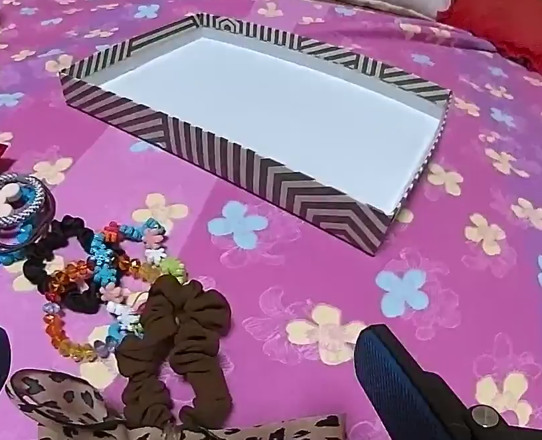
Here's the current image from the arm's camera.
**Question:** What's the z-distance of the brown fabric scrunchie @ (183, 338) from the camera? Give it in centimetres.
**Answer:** around 17.9 cm

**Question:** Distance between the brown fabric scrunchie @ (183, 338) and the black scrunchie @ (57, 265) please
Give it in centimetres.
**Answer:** around 10.8 cm

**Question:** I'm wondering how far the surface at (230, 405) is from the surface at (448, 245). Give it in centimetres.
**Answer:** around 19.1 cm

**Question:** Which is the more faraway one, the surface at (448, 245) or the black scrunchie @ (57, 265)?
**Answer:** the surface at (448, 245)

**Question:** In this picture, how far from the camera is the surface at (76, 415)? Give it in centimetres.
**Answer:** around 13.6 cm

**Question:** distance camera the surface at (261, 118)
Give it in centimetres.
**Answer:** around 36.8 cm

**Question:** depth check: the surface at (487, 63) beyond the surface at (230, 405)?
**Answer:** yes

